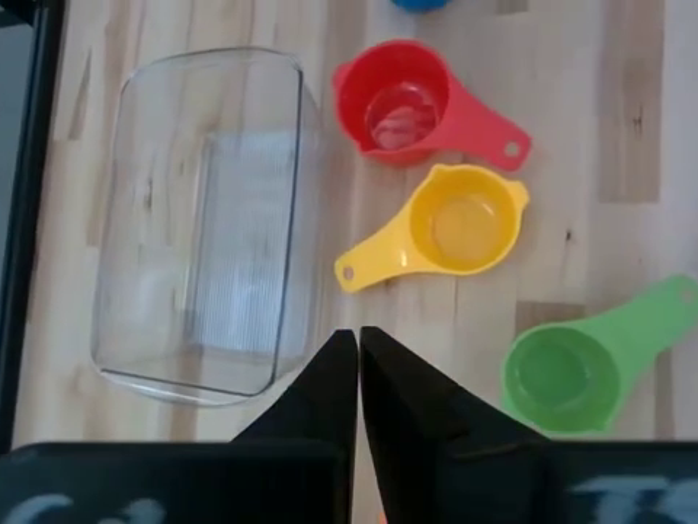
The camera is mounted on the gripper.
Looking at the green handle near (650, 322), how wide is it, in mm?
My estimate is 35 millimetres.
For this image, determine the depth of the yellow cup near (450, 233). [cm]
Depth: 36.5 centimetres.
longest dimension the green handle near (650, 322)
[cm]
I make the green handle near (650, 322) about 7.1 centimetres.
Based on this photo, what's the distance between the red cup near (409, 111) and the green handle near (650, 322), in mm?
Estimated: 229 millimetres.
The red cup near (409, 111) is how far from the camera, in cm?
Its depth is about 38.6 centimetres.
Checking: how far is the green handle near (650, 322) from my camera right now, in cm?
I'd estimate 29.2 centimetres.
